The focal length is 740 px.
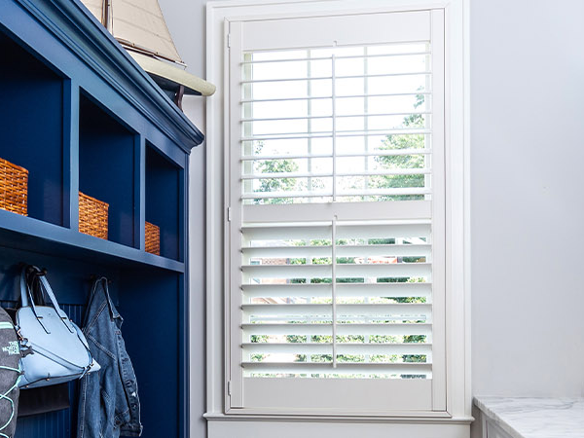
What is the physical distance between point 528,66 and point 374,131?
1.89ft

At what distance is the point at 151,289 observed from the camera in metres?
2.38

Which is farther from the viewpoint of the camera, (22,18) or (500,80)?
(500,80)

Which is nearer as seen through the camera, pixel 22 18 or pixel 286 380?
pixel 22 18

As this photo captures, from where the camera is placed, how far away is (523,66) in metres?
2.45

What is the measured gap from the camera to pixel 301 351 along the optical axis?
2443mm

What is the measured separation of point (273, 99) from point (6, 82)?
43.9 inches

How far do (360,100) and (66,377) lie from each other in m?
1.34

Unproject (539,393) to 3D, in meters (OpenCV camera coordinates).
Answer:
(0.81, 0.57, 2.35)

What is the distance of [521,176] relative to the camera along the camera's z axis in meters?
2.43

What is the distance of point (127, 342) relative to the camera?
239cm

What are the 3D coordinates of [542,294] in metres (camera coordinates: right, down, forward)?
(0.83, 0.25, 2.38)

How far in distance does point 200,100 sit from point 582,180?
1342mm

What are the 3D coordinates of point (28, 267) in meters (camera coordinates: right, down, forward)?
(-0.60, 0.11, 1.77)

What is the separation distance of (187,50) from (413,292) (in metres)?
1.17

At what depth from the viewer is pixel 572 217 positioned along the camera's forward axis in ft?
7.82

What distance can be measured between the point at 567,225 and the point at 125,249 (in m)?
1.43

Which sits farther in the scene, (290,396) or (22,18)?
(290,396)

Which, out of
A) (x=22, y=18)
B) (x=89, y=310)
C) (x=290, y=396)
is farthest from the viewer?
(x=290, y=396)

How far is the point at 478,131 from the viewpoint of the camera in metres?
2.46

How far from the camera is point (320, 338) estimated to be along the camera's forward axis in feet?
8.03

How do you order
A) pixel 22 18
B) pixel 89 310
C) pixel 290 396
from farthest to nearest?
pixel 290 396 → pixel 89 310 → pixel 22 18

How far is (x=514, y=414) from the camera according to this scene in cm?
203
